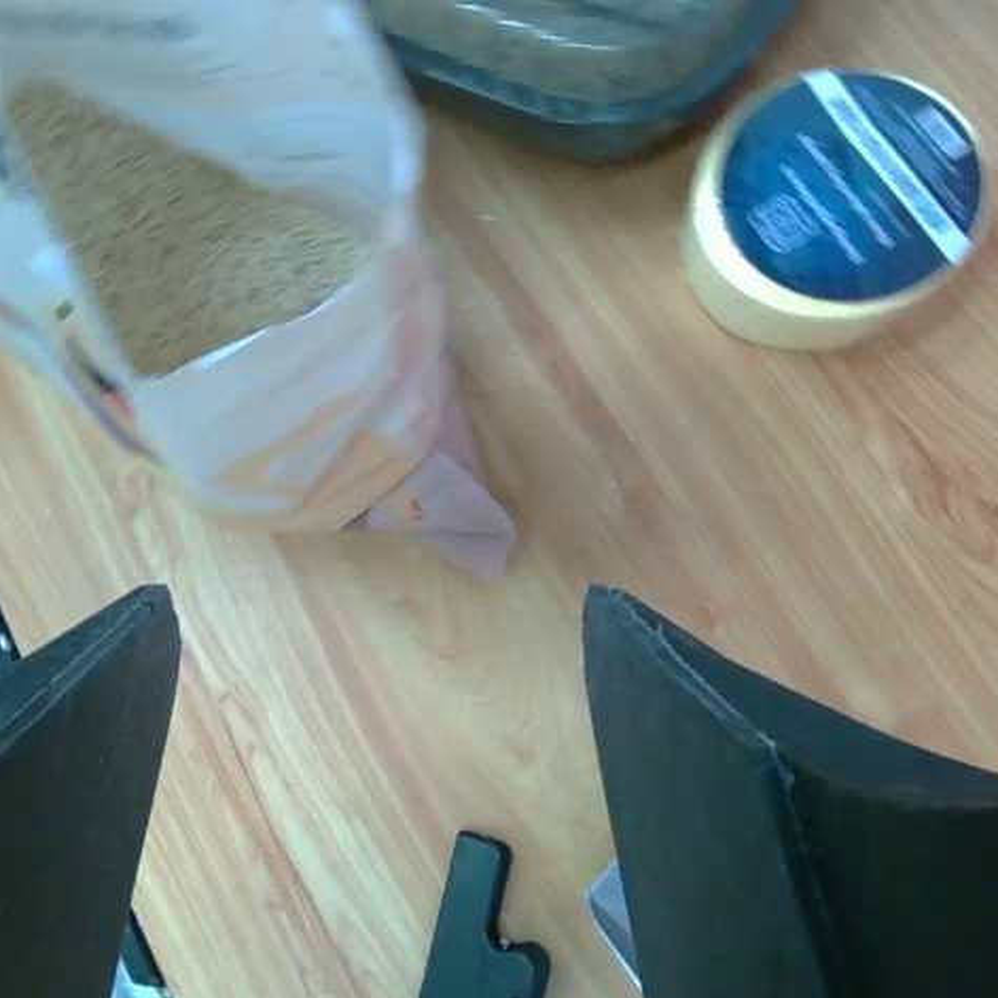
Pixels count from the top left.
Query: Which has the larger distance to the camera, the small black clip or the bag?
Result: the small black clip
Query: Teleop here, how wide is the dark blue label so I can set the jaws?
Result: approx. 3.6 inches
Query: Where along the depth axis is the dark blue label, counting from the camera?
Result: approx. 13.5 inches
